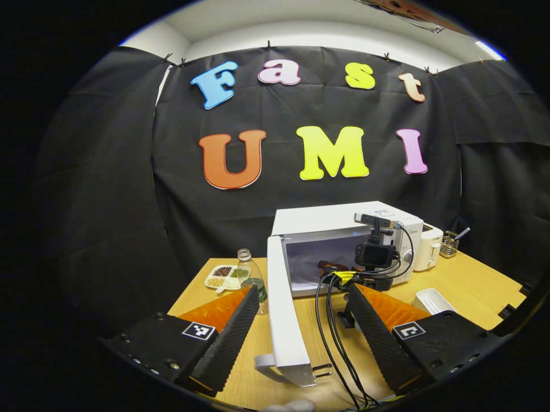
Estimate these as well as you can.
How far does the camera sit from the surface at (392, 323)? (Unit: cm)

6.7 centimeters

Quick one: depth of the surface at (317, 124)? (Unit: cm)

75.9 centimeters

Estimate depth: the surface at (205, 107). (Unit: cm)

72.5 centimeters

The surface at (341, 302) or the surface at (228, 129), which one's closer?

the surface at (341, 302)

